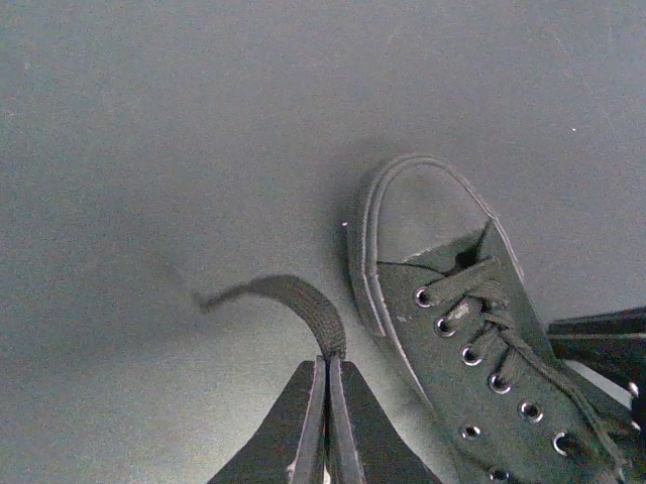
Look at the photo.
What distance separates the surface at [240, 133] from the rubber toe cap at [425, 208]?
About 10.6 cm.

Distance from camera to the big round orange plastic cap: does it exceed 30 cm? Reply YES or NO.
I can't spot any big round orange plastic cap.

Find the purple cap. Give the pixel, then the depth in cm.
I can't spot any purple cap.

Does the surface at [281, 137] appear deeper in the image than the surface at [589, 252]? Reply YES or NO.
NO.

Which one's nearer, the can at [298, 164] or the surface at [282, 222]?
I'd need a view that shows the can, and this one doesn't.

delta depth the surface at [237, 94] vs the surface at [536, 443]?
About 5.5 cm.

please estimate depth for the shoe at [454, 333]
About 17.7 cm.

